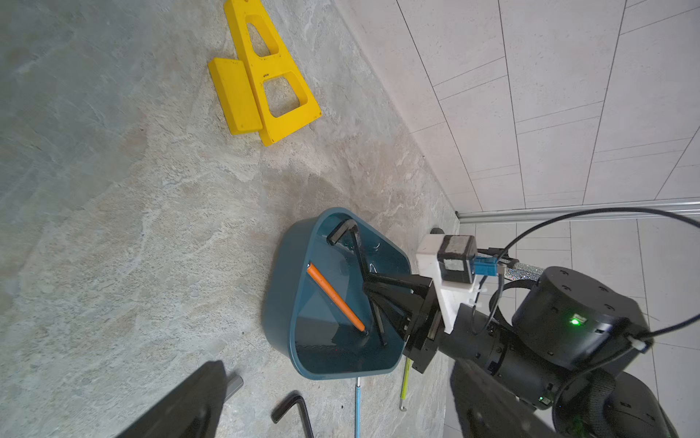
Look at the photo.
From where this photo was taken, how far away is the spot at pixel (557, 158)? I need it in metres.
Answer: 0.566 metres
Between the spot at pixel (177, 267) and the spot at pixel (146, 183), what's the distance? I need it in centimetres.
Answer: 6.5 centimetres
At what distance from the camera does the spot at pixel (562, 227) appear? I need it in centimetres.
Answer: 73.0 centimetres
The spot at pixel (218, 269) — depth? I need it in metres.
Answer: 0.226 metres
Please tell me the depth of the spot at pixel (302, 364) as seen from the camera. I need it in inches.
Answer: 9.3 inches
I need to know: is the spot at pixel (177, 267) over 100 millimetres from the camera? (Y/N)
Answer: Y
